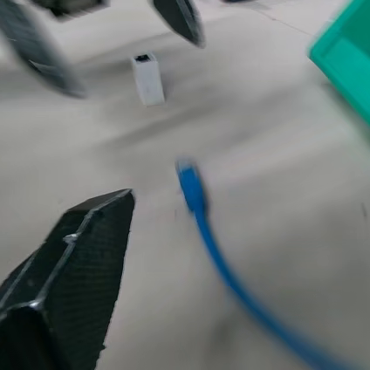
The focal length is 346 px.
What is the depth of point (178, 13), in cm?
19.6
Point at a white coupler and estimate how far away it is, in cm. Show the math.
Pixel: (147, 78)
Opposite edges: (143, 54), (152, 105)
Span in pixels = √((152 - 143)² + (105 - 54)²) = 52 px
True span ≈ 3.8 cm
Depth = focal length · true span / span in pixels = 346 · 3.8 / 52 = 25.3 cm
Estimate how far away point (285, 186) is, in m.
0.189
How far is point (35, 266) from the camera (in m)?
0.062
